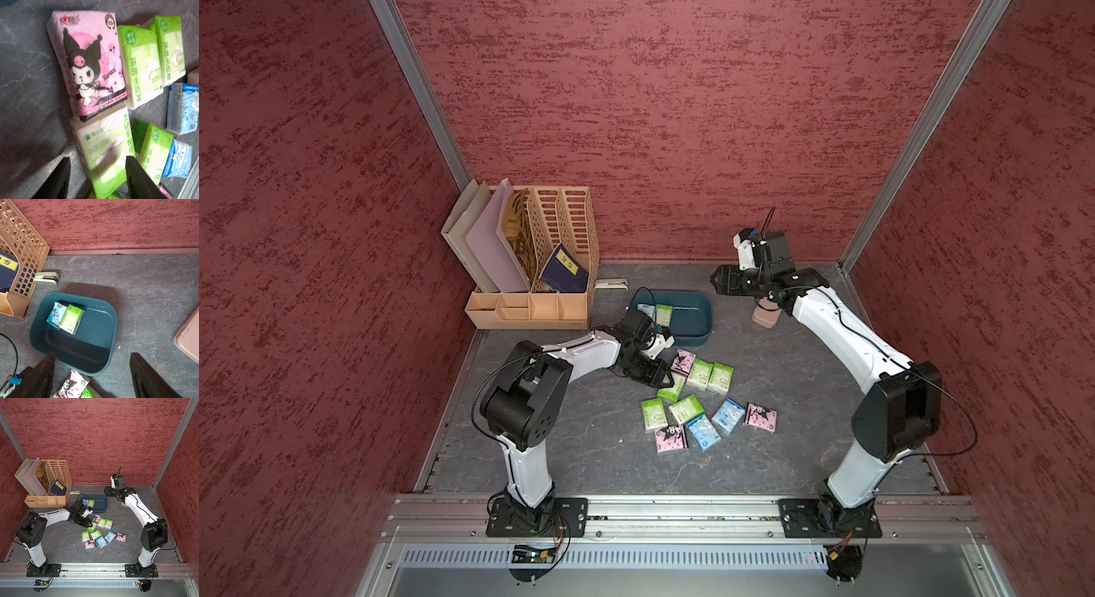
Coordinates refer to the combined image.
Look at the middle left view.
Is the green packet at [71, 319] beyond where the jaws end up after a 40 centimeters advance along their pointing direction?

No

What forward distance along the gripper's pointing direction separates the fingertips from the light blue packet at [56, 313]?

Along where the gripper points, the separation between its tips and the light blue packet at [56, 313] is 23.0 centimeters.

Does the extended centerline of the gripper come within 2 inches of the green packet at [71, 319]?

No

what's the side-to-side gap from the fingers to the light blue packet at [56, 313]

The off-center distance of the light blue packet at [56, 313] from the gripper centerline is 11.0 centimeters left.

